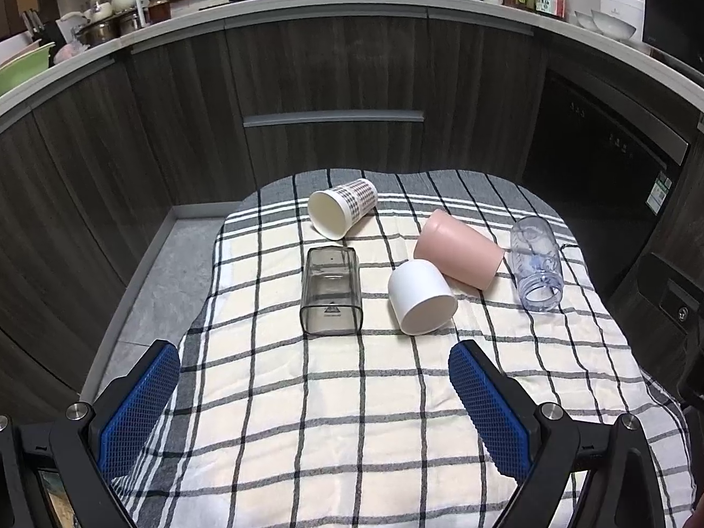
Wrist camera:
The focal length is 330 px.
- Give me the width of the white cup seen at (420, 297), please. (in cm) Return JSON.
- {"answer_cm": 6.4}
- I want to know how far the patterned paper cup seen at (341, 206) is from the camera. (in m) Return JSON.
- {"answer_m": 0.434}
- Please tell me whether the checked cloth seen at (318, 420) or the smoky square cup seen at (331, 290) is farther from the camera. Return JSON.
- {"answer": "smoky square cup"}
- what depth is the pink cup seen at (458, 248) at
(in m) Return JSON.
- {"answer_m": 0.368}
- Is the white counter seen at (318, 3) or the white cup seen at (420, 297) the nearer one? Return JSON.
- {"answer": "white cup"}
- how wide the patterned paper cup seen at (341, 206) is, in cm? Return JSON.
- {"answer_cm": 6.3}
